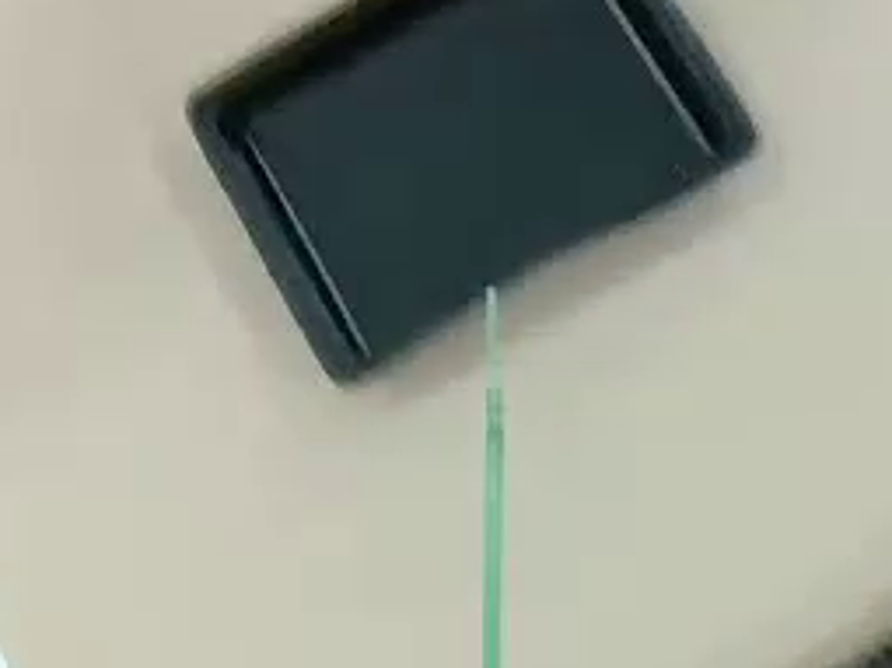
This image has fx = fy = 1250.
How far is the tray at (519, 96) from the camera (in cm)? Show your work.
Actual size ≈ 19.1 cm
Edges: (257, 245), (673, 7)
Apparent size = √((673 - 257)² + (245 - 7)²) = 479 px
Distance from the camera = focal length · actual size / apparent size = 1250 · 19.1 / 479 = 49.8 cm
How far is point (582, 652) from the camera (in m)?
0.492
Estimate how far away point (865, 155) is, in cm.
48.5
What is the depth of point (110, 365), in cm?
52.2
